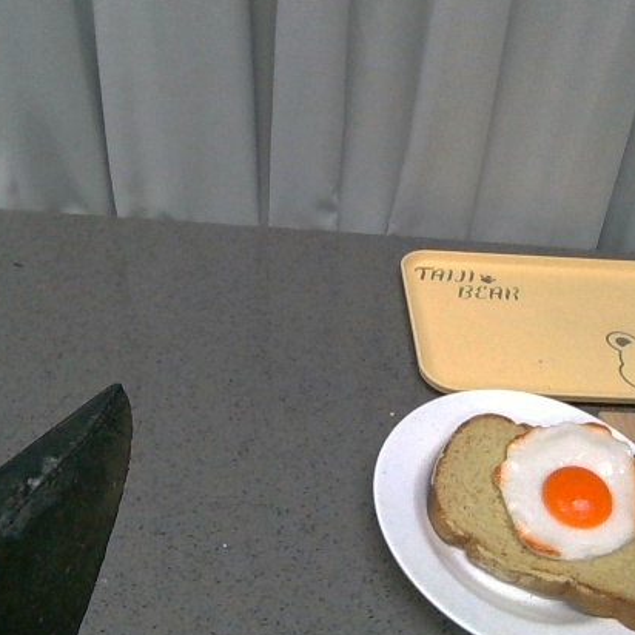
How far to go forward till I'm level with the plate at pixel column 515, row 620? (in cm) 12.1
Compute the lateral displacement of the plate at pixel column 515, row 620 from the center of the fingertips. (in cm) 9.3 right
